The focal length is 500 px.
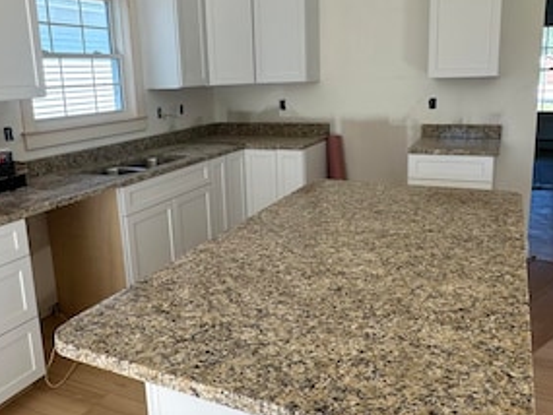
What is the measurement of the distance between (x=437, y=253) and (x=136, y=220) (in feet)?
5.89

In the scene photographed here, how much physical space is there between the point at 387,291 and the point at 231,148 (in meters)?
2.65

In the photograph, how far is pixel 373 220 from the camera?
1.77m

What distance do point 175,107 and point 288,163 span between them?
40.2 inches

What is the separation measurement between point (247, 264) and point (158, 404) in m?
0.42

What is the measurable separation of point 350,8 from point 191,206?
2.01m

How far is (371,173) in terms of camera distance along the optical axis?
13.6ft

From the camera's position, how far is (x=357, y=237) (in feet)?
5.24

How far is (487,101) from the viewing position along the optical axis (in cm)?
366

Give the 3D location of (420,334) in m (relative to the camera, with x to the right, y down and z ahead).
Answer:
(0.28, 0.25, 1.03)

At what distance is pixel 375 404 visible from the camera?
32.1 inches

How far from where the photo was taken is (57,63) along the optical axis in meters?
2.98

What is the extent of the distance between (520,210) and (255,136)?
2.71 meters

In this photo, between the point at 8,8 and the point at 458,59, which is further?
the point at 458,59

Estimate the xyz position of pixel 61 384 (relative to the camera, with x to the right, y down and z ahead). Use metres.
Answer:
(-1.03, 0.83, 2.40)

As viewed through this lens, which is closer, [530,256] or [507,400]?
[507,400]

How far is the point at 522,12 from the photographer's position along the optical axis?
11.3 ft

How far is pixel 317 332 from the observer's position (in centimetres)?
104

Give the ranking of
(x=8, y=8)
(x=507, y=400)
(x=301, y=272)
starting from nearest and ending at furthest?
(x=507, y=400)
(x=301, y=272)
(x=8, y=8)

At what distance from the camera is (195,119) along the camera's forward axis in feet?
13.7

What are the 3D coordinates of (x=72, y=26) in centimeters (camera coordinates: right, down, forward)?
(-130, -116, 307)

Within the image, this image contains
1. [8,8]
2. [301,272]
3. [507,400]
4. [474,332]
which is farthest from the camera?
[8,8]

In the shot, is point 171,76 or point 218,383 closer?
point 218,383
